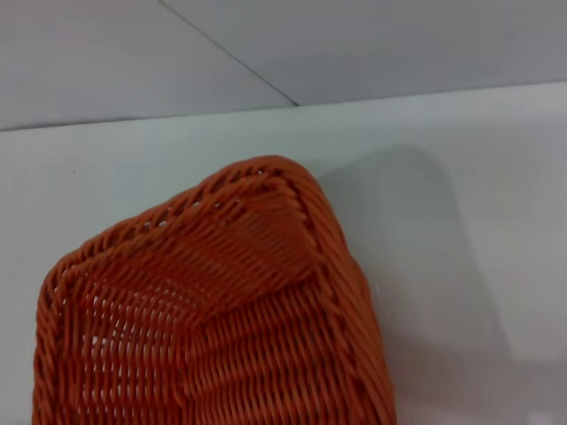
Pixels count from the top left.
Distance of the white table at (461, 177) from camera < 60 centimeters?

Yes

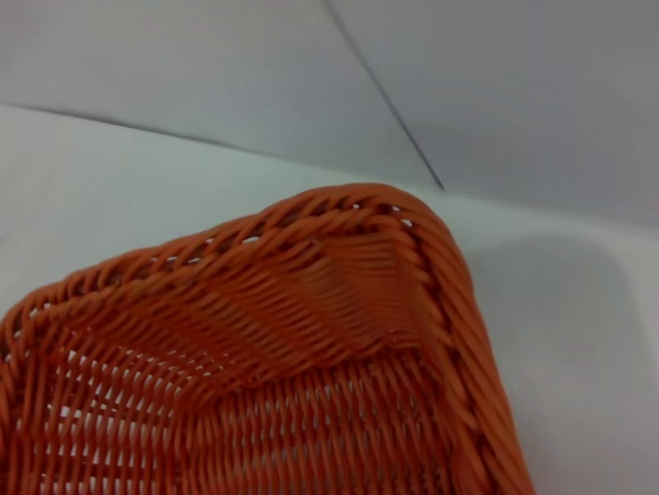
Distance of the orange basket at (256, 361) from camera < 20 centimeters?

No

